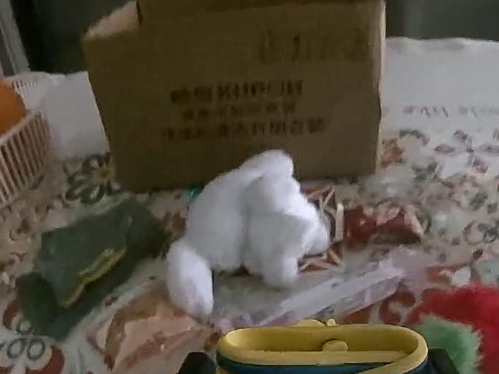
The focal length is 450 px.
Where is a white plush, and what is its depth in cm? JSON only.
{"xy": [252, 224], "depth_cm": 28.2}
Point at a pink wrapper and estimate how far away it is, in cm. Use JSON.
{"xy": [346, 290], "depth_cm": 26.9}
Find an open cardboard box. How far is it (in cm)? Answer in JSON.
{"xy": [236, 86], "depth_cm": 31.7}
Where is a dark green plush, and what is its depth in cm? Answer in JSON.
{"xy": [91, 261], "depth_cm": 29.3}
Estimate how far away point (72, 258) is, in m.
0.289
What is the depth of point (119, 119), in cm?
33.1
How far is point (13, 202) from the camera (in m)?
0.394
